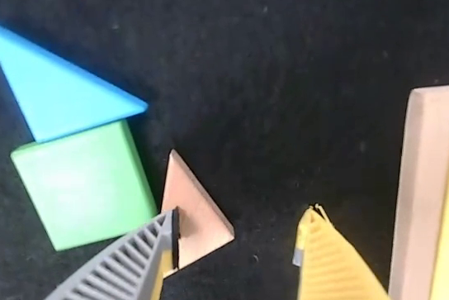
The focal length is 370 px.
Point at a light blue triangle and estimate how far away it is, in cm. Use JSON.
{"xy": [54, 91], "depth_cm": 10.4}
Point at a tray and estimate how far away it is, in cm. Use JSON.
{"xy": [418, 218], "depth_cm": 11.9}
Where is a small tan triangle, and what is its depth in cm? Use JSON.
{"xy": [196, 216], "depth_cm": 12.2}
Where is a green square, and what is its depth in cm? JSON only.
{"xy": [79, 183], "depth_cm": 11.2}
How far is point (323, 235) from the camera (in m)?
0.109
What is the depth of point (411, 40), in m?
0.106
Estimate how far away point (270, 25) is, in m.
0.105
